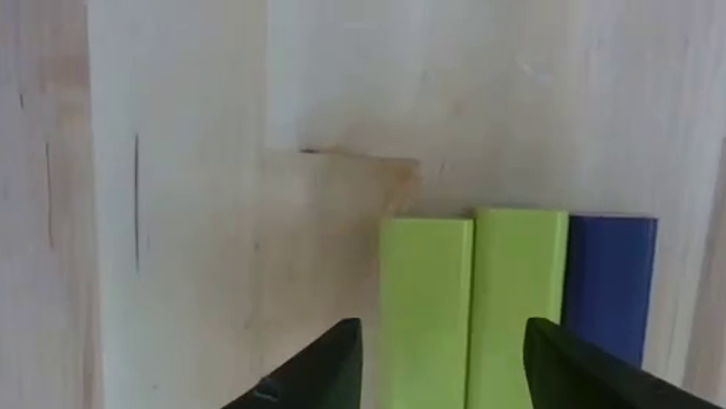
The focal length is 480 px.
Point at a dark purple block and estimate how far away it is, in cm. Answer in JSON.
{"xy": [610, 287], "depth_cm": 13.1}
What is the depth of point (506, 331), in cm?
13.2
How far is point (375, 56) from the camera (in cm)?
13.1
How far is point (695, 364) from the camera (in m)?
0.151
